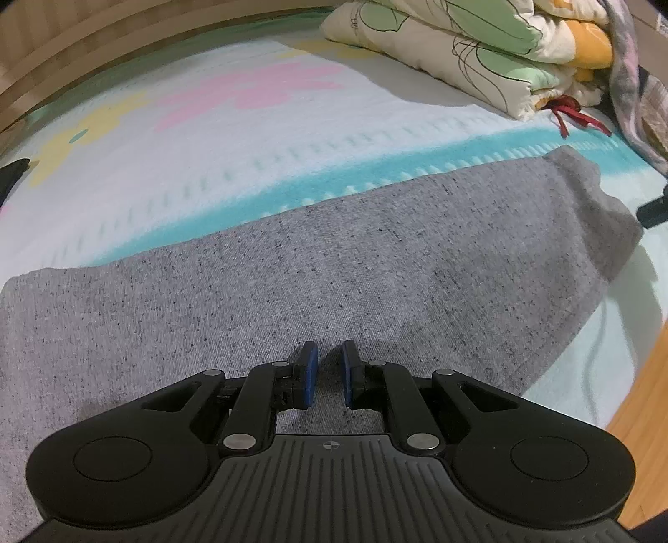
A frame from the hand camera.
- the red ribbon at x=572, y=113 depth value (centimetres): 32.6
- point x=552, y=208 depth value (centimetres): 21.3
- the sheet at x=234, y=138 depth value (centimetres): 30.9
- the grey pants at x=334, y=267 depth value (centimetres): 19.1
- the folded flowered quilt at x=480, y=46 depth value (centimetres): 29.5
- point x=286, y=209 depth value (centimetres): 23.1
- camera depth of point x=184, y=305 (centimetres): 17.9
